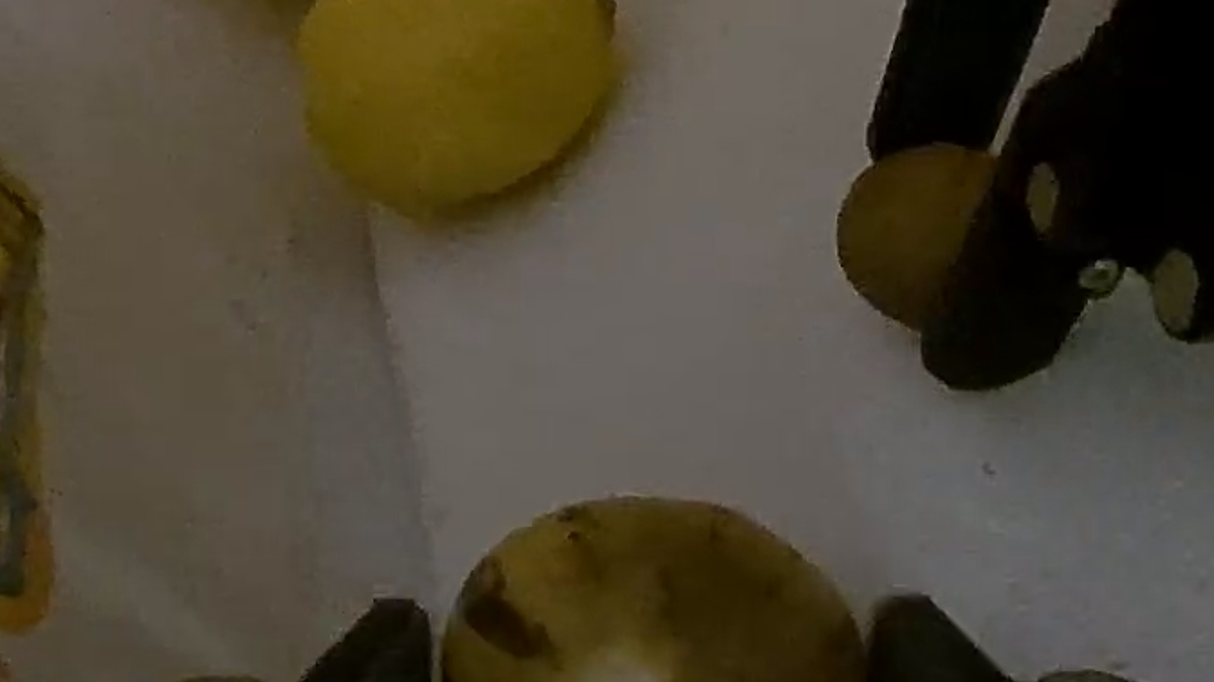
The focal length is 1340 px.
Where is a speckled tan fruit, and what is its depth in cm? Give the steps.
Pixel: (908, 215)
Opposite edges: (868, 304), (937, 145)
Size in the image = √((937 − 868)² + (304 − 145)²) = 173 px
Real size ≈ 2.4 cm
Depth = focal length × real size / size in the image = 1340 × 2.4 / 173 = 18.6 cm
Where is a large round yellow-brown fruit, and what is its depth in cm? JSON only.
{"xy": [648, 663], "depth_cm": 13.6}
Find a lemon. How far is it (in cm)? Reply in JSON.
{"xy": [457, 51], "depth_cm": 23.9}
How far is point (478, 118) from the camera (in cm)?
24.2
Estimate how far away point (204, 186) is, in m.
0.239
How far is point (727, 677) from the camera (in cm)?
13.6
